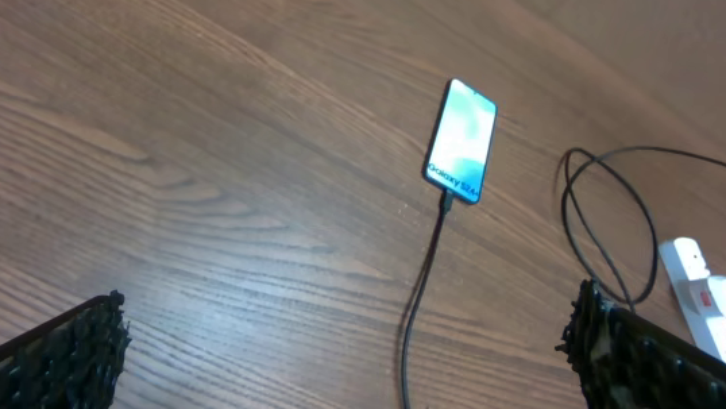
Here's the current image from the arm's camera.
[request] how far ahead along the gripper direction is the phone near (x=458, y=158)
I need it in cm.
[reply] Approx. 39.4 cm
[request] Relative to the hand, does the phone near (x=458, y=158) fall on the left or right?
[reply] Right
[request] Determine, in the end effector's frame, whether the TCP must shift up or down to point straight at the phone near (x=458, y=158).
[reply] Down
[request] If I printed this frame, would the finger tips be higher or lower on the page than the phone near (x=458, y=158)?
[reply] Lower
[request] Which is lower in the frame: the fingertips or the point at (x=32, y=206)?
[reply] The fingertips
